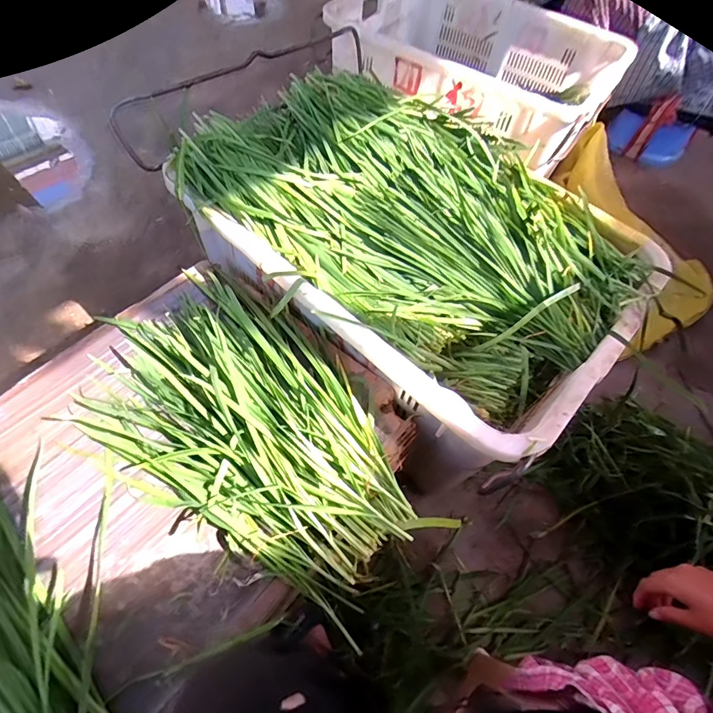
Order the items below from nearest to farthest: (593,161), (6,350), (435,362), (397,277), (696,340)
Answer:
(435,362), (397,277), (6,350), (696,340), (593,161)

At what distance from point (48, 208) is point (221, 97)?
878 millimetres

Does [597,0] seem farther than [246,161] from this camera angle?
Yes

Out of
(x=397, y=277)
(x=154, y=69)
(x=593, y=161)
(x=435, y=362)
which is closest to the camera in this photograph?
(x=435, y=362)

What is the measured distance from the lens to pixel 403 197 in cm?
63.7

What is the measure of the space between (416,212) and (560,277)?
0.722ft

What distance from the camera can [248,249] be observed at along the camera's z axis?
0.578 m

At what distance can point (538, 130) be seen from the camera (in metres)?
0.878

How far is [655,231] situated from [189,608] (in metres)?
1.209

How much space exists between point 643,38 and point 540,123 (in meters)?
0.570

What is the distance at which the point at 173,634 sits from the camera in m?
0.399

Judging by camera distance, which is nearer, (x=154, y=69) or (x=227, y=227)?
(x=227, y=227)

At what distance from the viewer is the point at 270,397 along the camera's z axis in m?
0.507

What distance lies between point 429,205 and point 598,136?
2.607 ft

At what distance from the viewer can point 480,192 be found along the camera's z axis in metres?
0.650

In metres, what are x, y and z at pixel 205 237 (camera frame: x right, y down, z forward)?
(-0.257, -0.203, 0.725)

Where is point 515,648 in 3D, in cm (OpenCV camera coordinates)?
(24.6, 45.1, 65.7)

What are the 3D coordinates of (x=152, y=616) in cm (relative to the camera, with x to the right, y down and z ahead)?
(-19.6, 25.1, 40.9)

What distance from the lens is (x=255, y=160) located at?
23.80 inches

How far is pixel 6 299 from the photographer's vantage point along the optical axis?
0.935 metres

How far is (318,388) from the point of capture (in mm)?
531

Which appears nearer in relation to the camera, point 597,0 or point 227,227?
point 227,227

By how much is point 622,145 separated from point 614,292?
1.016m
